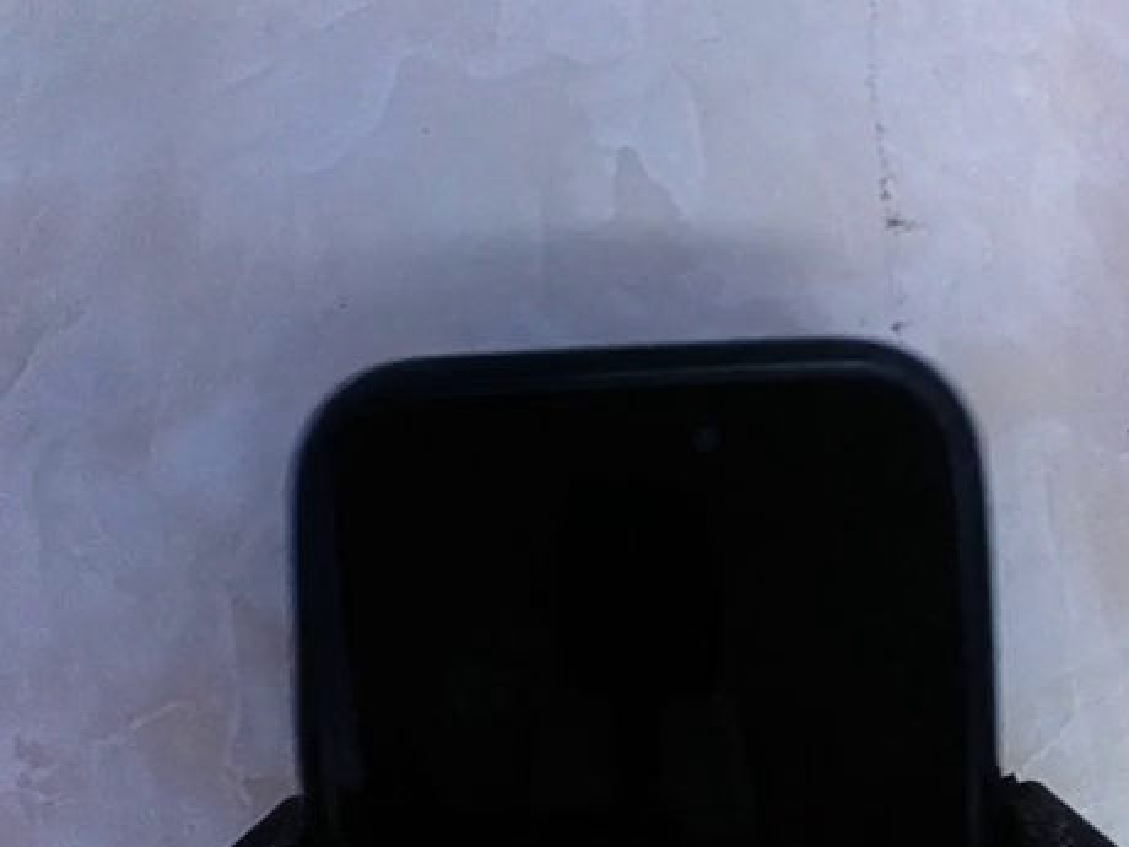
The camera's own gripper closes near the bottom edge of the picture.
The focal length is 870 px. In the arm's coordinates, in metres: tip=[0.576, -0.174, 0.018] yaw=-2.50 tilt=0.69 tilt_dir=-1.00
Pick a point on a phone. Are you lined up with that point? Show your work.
Phone: pixel (644, 607)
Where the gripper would land if lowered vertically: (661, 843)
Gap right in the picture: about -0.001 m
Gap up in the picture: about 0.028 m
Picture right, in the arm's axes = (cos(yaw), sin(yaw)) = (cos(-2.50), sin(-2.50)) = (-0.801, -0.598)
Picture up, in the arm's axes = (-sin(yaw), cos(yaw)) = (0.598, -0.801)
Move = gap right * picture right + gap up * picture up = -0.001 * (-0.801, -0.598) + 0.028 * (0.598, -0.801) = (0.018, -0.022) m
Goal = tip + move = (0.576, -0.174) + (0.018, -0.022) = (0.594, -0.196) m
Length of the move = sqrt(0.018^2 + (-0.022)^2) = 0.028 m
Lined up (within 0.02 m)? 0.028 >= 0.02, so no
